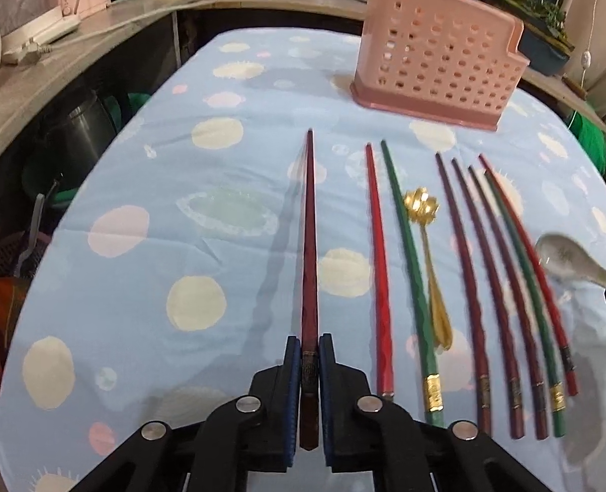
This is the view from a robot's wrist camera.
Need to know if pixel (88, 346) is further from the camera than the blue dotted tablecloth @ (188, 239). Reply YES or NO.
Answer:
NO.
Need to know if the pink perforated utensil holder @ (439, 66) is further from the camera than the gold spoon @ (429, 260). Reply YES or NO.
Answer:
YES.
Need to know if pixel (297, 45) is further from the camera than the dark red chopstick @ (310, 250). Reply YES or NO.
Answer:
YES.
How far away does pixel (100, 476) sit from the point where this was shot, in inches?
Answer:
Close to 1.5 inches.
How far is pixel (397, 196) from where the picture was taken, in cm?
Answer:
Maybe 22.3 centimetres.
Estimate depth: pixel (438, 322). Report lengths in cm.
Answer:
Maybe 16.9 centimetres.
